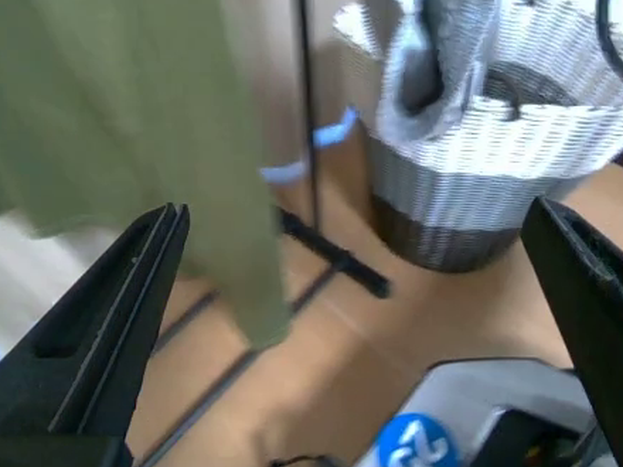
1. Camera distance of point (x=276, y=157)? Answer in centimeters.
114.3 cm
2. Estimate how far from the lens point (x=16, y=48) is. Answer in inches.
14.4 in
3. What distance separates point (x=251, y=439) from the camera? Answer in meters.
0.802 m
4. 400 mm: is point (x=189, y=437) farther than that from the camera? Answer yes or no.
yes
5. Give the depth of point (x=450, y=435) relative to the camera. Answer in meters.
0.555 m
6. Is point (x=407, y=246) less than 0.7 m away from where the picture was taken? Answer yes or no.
no
